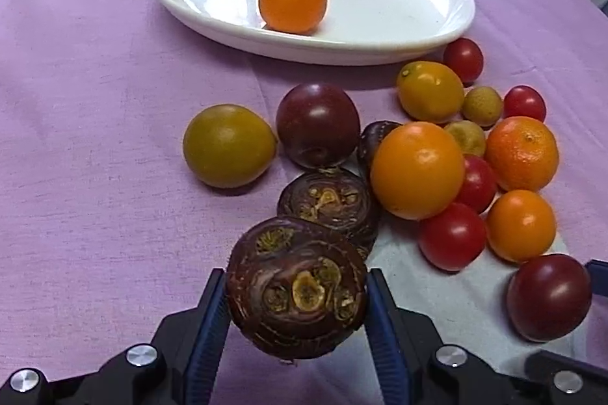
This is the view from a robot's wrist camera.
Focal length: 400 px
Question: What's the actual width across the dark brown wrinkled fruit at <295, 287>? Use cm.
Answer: 3.9

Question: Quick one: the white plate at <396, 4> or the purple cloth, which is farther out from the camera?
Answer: white plate

